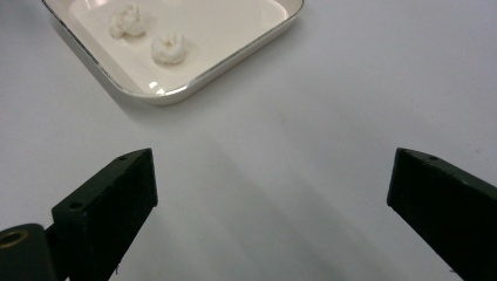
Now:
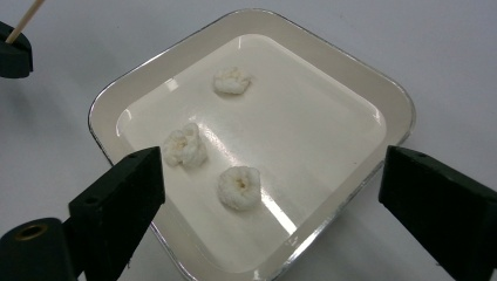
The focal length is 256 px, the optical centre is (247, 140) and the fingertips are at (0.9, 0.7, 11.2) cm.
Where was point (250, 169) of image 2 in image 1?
[177, 33]
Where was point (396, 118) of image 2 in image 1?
[292, 5]
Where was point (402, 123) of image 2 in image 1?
[294, 6]
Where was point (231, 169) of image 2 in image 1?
[162, 35]
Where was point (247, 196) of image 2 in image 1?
[173, 50]
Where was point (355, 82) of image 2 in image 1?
out of view
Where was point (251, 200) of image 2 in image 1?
[176, 52]
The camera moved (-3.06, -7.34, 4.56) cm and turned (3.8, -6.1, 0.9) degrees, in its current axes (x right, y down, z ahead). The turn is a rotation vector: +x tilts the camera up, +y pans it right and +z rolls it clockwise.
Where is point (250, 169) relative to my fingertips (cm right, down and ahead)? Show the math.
Same point in image 1: (177, 33)
Lens distortion: small
Without the rotation = (177, 33) rotated by (-3.8, 6.1, -0.9) degrees = (205, 55)
Parallax in y = 55 - 169 = -114 px
Pixels from centre = 55 - 140 = -85 px
Depth = (focal length · move down - pixels from centre · move ahead) / parallax = (256 · (-7.34) - (-85) · 4.56) / (-114) = (-1879.04 - (-387.6)) / (-114) = -1491.44 / (-114) = 13.1 cm
Right of the camera = (x - centre x) · depth / focal length = (250 - 247) · 13.1 / 256 = 0.2 cm
Down from the camera = (y - centre y) · depth / focal length = (169 - 140) · 13.1 / 256 = 1.5 cm
From the fingertips = (right, down, depth) - fingertips = (0.2, 1.5, 13.1) - (0.9, 0.7, 11.2) = (-0.7, 0.8, 1.9) cm
If I closed now, would that point be between the fingertips? no
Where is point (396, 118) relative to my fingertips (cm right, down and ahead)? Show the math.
Same point in image 1: (292, 5)
Lens distortion: small
Without the rotation = (292, 5) rotated by (-3.8, 6.1, -0.9) degrees = (317, 22)
Parallax in y = 22 - 118 = -96 px
Pixels from centre = 22 - 140 = -118 px
Depth = (focal length · move down - pixels from centre · move ahead) / parallax = (256 · (-7.34) - (-118) · 4.56) / (-96) = (-1879.04 - (-538.08)) / (-96) = -1340.96 / (-96) = 14.0 cm
Right of the camera = (x - centre x) · depth / focal length = (396 - 247) · 14.0 / 256 = 8.1 cm
Down from the camera = (y - centre y) · depth / focal length = (118 - 140) · 14.0 / 256 = -1.2 cm
From the fingertips = (right, down, depth) - fingertips = (8.1, -1.2, 14.0) - (0.9, 0.7, 11.2) = (7.2, -1.9, 2.8) cm
If I closed now, would that point be between the fingertips? no
